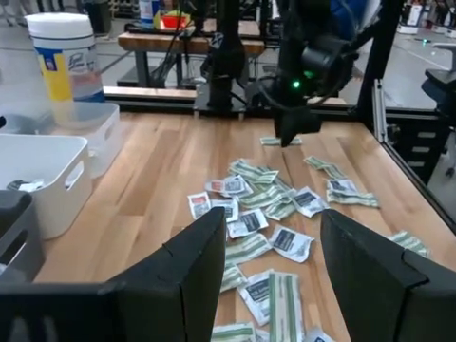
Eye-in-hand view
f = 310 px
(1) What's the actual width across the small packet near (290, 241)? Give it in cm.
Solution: 5.1
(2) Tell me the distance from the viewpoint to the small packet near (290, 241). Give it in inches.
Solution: 15.9
